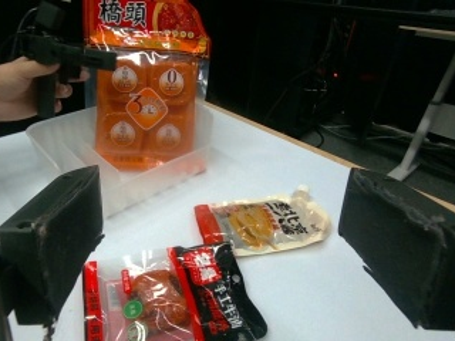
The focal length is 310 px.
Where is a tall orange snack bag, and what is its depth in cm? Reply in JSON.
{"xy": [150, 30], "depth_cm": 44.5}
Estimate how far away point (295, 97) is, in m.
1.643
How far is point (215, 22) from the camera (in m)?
1.627
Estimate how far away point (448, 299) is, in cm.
6.4
